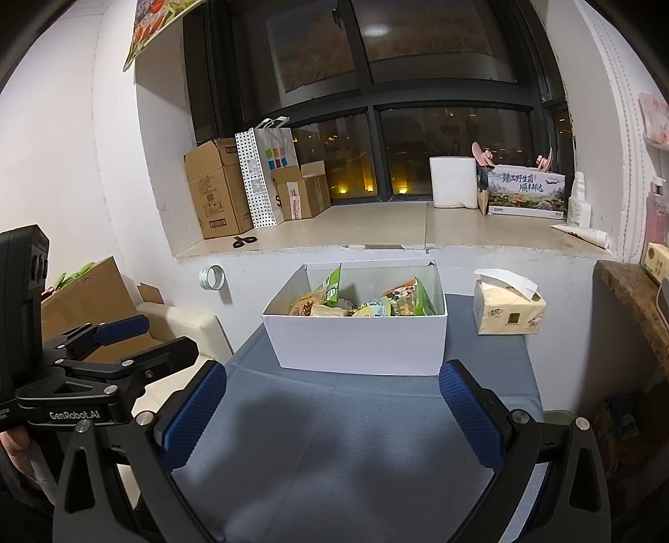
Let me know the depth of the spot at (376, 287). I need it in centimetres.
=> 54.1
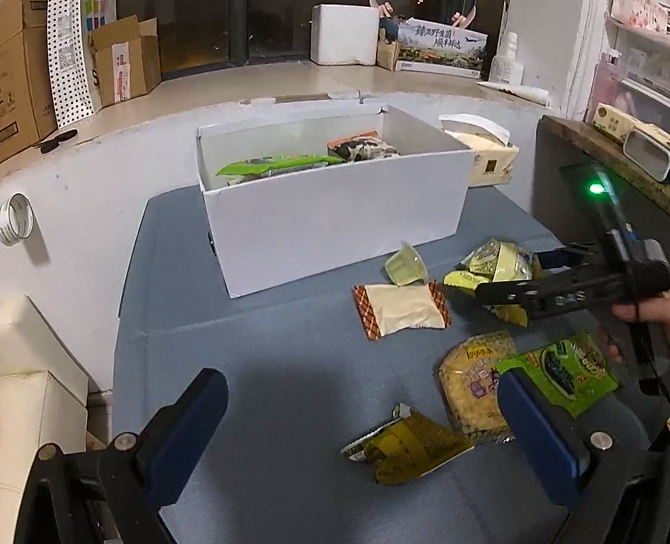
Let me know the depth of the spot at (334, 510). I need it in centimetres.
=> 17.3
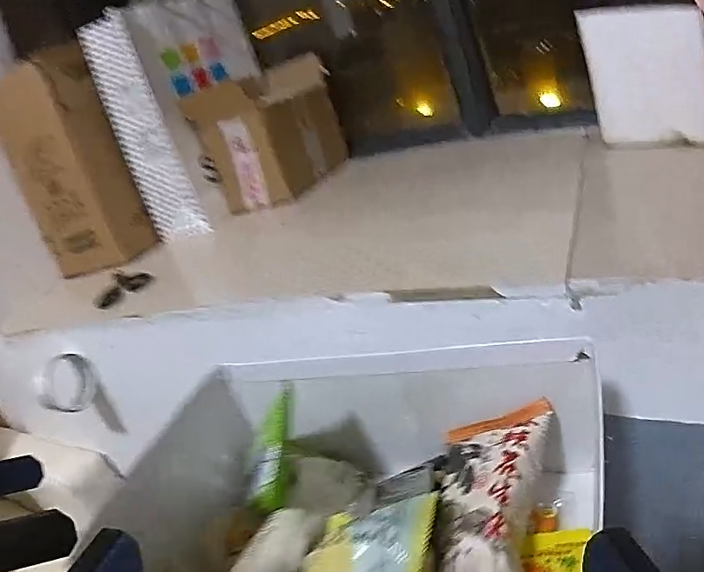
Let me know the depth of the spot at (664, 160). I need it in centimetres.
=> 53.0
